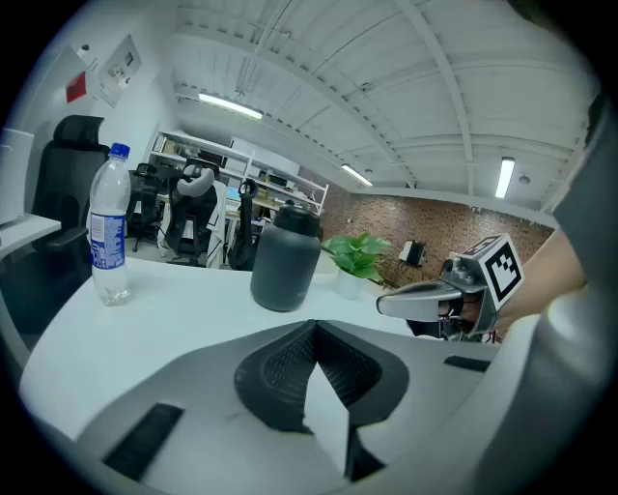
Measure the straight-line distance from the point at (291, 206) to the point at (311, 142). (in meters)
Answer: 3.7
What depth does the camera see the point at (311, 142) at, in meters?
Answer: 3.1
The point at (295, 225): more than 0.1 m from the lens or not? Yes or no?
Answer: Yes.
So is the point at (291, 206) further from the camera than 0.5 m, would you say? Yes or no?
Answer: No.
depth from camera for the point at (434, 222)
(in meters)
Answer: 2.8
